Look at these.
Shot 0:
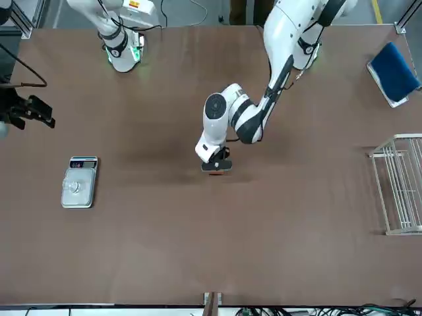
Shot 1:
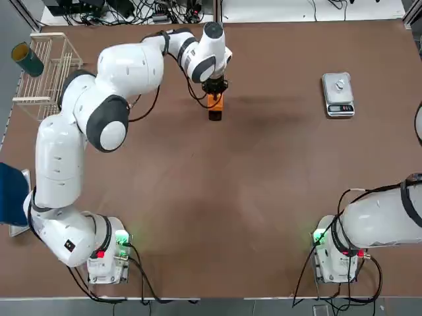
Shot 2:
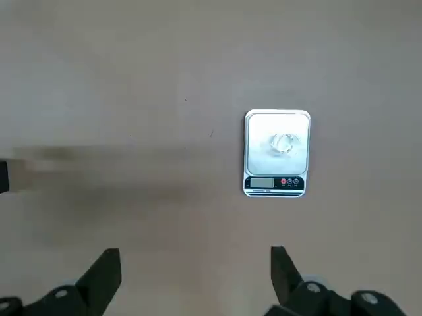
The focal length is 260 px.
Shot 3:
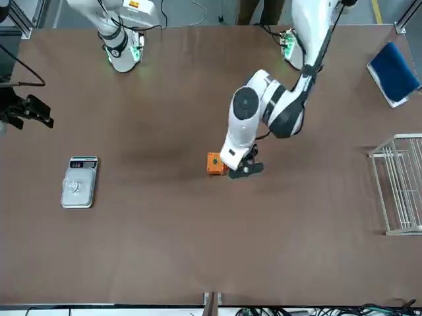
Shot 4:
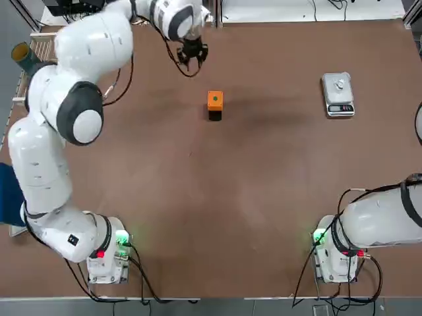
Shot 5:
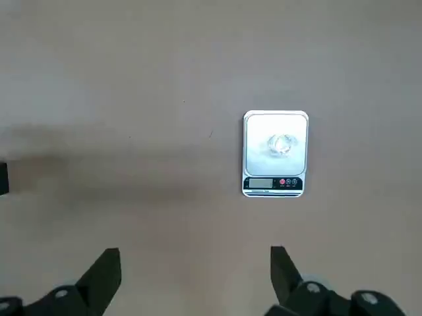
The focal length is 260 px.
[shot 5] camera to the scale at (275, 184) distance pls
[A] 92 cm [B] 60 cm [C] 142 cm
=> B
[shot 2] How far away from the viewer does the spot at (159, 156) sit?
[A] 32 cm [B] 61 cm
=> B
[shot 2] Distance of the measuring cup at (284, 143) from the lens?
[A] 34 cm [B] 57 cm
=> B
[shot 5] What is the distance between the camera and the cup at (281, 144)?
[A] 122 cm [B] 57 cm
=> B
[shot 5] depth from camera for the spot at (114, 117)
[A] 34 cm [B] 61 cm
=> B
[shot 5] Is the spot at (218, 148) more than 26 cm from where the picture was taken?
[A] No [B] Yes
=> B
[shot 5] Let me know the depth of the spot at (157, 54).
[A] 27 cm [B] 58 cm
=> B
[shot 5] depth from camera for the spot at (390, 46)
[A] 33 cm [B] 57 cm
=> B
